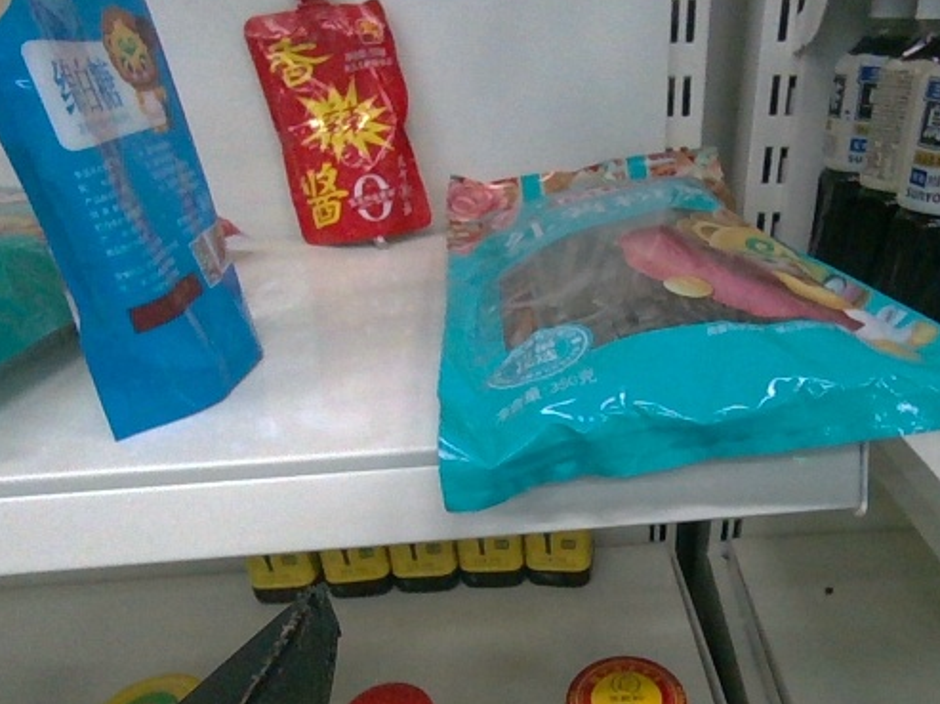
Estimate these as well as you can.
Query: how far ahead along the gripper direction is the teal snack bag at pixel [61, 56]
Result: approx. 21.8 centimeters
Query: Find the gripper displacement, left-right and up-down in the camera view, that aligns it with the teal snack bag at pixel [61, 56].
Result: left: 18.1 centimeters, then up: 5.5 centimeters
